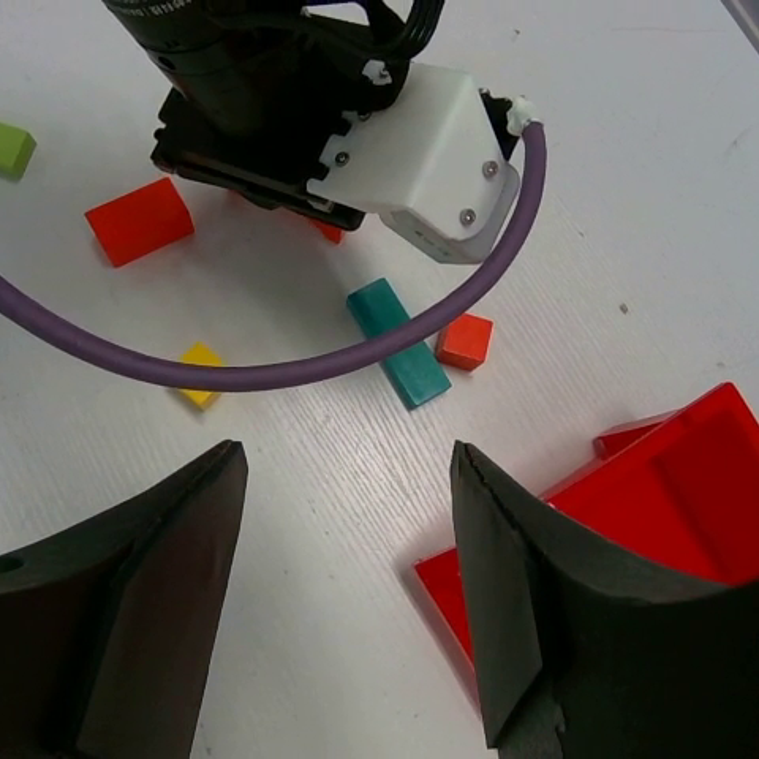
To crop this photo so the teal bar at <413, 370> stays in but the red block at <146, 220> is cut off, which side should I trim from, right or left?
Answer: left
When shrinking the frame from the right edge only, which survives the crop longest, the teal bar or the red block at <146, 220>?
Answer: the red block
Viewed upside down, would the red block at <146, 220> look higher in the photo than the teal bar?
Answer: no
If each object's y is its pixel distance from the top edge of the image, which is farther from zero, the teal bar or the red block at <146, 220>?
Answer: the teal bar
